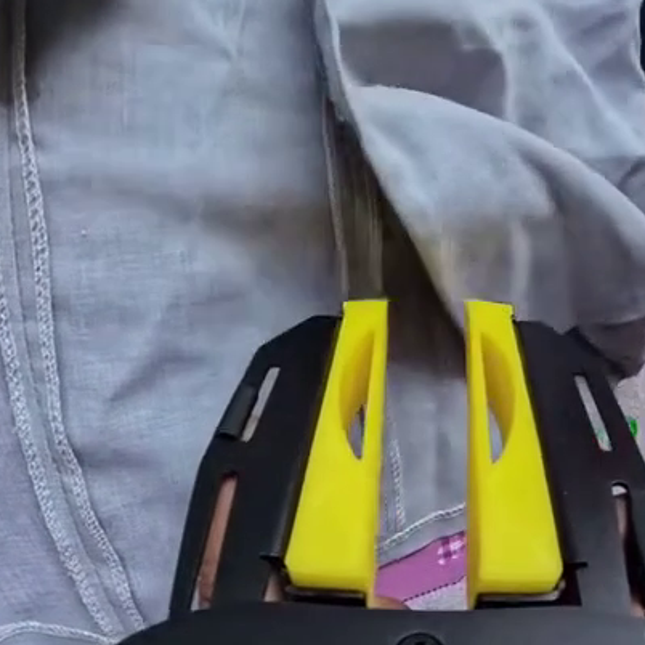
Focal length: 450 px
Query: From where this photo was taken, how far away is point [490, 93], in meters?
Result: The camera is separated from point [490, 93] by 0.188 meters.
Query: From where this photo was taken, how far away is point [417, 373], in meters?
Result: The camera is separated from point [417, 373] by 0.198 meters.
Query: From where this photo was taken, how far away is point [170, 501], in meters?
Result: The camera is separated from point [170, 501] by 0.165 meters.
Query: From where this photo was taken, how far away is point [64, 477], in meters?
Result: The camera is separated from point [64, 477] by 0.149 meters.
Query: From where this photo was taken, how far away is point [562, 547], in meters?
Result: The camera is separated from point [562, 547] by 0.059 meters.
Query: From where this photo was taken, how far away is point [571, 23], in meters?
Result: The camera is separated from point [571, 23] by 0.199 meters.
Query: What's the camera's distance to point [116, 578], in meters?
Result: By my estimate, point [116, 578] is 0.159 meters from the camera.
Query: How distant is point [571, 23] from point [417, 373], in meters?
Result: The estimated distance from point [571, 23] to point [417, 373] is 0.220 meters.
